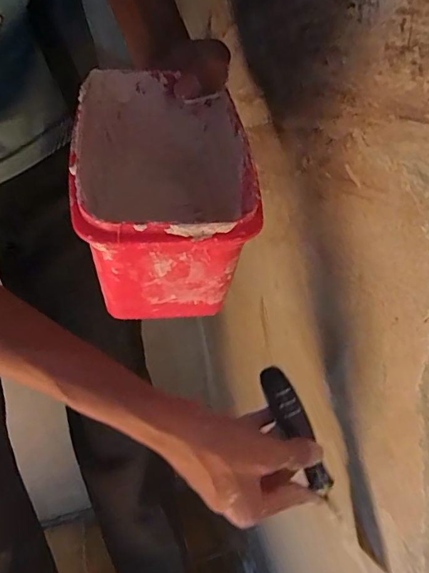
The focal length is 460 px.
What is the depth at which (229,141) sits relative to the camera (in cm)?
33.9

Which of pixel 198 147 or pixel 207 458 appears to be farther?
pixel 198 147

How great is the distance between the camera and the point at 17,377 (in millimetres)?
315

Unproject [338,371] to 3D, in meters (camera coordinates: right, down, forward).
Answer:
(0.103, 0.070, 0.384)

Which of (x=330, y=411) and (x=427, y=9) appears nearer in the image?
(x=427, y=9)

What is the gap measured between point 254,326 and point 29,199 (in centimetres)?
29.4

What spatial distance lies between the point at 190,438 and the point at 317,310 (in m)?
0.158

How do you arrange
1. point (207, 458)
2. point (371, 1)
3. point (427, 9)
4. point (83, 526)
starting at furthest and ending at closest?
point (83, 526) > point (207, 458) > point (371, 1) > point (427, 9)

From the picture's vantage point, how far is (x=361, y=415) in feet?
1.184

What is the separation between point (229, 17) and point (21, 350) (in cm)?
35.4

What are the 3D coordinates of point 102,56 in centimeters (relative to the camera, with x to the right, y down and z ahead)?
(-11.9, -24.2, 49.2)

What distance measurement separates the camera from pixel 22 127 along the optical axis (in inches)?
17.08

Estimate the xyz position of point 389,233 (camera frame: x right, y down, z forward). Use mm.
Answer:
(104, -31, 278)

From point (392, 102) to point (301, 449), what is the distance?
0.802 feet

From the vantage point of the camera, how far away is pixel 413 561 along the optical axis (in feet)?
1.104

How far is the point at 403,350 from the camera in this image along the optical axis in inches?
11.40

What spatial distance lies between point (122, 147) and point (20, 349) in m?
0.160

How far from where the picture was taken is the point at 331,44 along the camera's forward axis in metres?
0.290

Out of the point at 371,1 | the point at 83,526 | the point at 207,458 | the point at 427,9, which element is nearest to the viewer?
the point at 427,9

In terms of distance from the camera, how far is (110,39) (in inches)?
19.03

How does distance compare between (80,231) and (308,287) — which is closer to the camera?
(80,231)

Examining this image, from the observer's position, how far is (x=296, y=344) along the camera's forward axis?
45.7cm

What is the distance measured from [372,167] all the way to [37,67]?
331 millimetres
